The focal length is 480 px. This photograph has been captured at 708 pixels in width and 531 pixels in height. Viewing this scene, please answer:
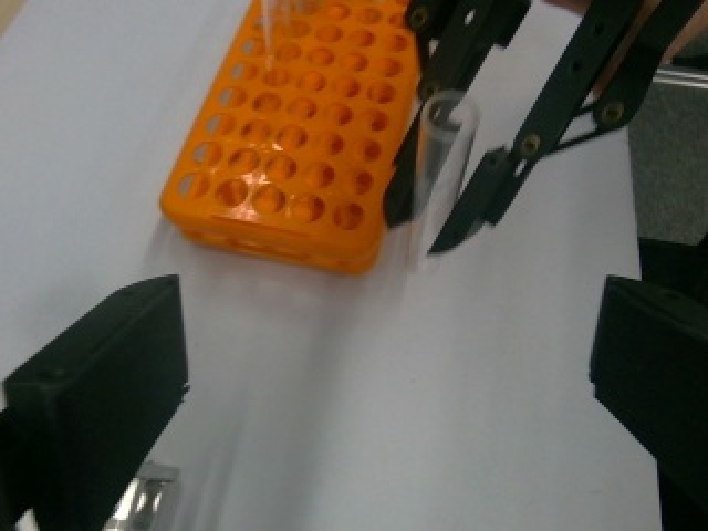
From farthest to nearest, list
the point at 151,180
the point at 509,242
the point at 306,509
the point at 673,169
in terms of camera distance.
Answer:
the point at 673,169
the point at 151,180
the point at 509,242
the point at 306,509

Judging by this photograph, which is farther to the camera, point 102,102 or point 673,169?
point 673,169

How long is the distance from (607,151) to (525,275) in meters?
0.118

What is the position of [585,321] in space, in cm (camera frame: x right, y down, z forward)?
(13.6, 3.3, 28.5)

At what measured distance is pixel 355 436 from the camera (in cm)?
25.8

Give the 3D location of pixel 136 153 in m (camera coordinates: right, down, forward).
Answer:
(-0.155, -0.080, 0.338)

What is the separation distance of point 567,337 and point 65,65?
0.418 meters

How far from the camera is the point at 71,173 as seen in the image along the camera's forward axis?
0.332 m

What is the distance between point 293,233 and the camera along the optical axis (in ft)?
0.840

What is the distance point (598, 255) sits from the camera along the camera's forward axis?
11.94 inches

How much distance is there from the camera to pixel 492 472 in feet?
0.821

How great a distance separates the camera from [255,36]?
0.319m

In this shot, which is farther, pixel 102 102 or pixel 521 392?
pixel 102 102

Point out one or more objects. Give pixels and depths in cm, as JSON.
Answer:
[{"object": "tube", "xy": [443, 155], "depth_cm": 15.9}, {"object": "orange rack", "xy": [297, 142], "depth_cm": 28.7}]

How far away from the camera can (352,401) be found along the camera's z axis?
26.6cm

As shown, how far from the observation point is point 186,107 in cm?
35.6

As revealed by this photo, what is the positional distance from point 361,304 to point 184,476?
0.134 m

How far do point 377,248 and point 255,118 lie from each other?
0.108 meters
